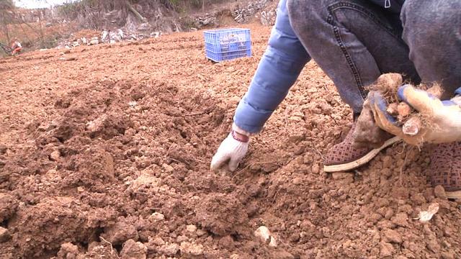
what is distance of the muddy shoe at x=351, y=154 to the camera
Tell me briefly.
From the lens, the muddy shoe at x=351, y=154 is about 1.58 metres away.
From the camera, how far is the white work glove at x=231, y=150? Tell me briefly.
The distance between the lens and the white work glove at x=231, y=150 is 1.75 metres.
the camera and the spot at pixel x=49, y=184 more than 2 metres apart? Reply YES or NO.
NO
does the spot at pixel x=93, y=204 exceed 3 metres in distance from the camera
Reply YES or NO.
NO
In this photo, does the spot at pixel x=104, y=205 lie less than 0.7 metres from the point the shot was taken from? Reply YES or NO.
NO
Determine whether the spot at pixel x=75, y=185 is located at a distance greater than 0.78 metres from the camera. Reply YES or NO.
YES
